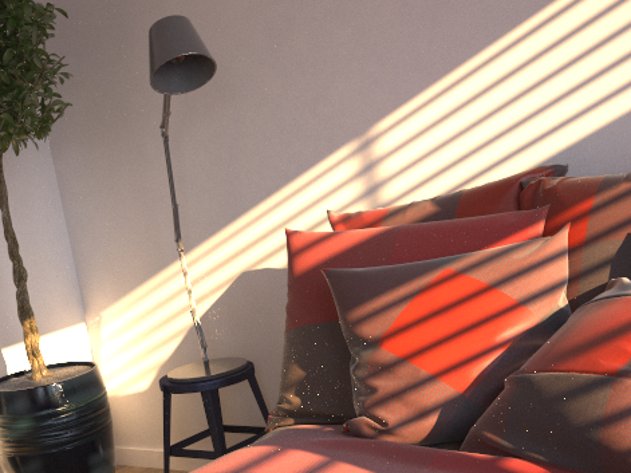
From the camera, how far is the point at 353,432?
9.08ft

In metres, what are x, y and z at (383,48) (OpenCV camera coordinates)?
(0.20, -0.56, 3.72)

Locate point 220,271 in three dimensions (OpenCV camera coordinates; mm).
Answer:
(-344, 126, 4296)

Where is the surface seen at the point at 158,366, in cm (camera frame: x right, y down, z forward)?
(-61, 50, 460)

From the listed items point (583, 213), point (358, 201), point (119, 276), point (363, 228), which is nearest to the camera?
point (583, 213)

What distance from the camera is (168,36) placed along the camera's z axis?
3367 mm

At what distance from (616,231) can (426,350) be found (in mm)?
564

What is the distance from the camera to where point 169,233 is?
442cm

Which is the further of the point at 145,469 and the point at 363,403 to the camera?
the point at 145,469

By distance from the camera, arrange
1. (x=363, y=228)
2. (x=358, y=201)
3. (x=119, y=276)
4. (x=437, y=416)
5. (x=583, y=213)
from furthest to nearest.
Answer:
(x=119, y=276) > (x=358, y=201) > (x=363, y=228) > (x=583, y=213) > (x=437, y=416)

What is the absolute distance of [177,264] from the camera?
443 centimetres

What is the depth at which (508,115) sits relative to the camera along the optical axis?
350 centimetres

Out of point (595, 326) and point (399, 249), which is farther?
point (399, 249)

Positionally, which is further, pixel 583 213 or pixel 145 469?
pixel 145 469

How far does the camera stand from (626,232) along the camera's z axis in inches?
116

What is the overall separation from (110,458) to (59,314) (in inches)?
31.5

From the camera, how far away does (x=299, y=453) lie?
2644 mm

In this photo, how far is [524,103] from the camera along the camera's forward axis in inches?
137

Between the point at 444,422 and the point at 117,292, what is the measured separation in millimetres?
2251

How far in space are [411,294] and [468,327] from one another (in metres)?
0.18

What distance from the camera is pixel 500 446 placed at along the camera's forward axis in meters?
2.45

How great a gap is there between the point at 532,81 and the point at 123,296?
6.30 ft

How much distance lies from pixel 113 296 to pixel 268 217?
0.91 metres
